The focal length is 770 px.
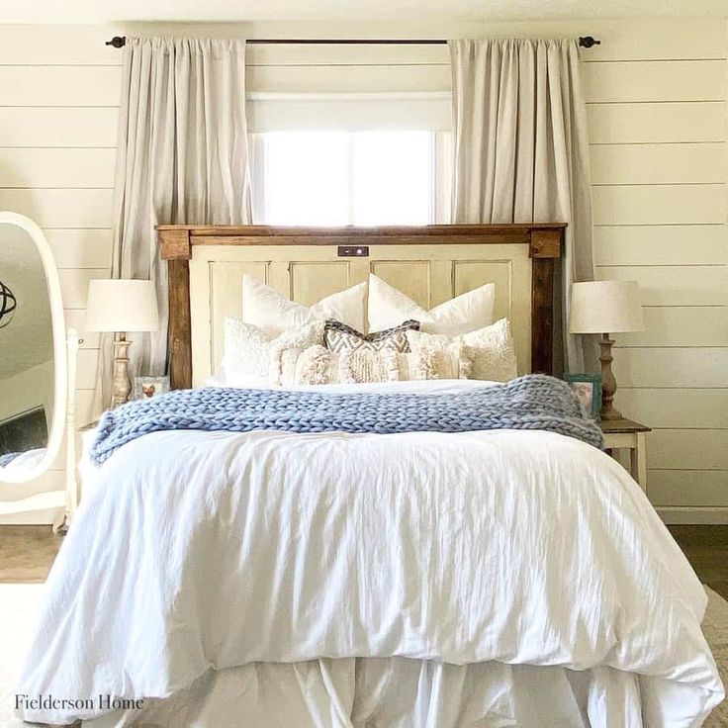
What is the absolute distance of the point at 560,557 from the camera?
1625 mm

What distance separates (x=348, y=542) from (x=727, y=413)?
9.11 ft

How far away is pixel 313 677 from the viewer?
166 cm

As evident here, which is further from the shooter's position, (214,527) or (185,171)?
(185,171)

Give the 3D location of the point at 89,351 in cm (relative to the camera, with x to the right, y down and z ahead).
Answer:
(-132, -6, 373)

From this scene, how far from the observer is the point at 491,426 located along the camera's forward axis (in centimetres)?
202

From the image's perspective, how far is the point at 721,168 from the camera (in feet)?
12.0

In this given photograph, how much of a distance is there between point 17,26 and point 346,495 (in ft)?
10.3

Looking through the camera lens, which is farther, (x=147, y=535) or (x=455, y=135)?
(x=455, y=135)

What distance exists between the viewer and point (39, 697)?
1625 millimetres

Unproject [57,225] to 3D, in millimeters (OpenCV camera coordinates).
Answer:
(-1457, -661, 3686)

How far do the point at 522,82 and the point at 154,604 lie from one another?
294 centimetres

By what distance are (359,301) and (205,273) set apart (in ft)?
2.42

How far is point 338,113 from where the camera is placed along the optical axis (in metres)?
3.70

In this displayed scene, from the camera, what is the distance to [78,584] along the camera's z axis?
1644mm

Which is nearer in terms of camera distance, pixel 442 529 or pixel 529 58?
pixel 442 529

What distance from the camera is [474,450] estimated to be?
5.75 feet

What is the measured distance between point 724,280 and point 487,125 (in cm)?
136

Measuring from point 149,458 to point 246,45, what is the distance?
254 cm

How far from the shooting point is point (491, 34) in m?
3.66

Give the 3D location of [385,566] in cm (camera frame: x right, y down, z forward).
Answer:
(4, 43, 163)
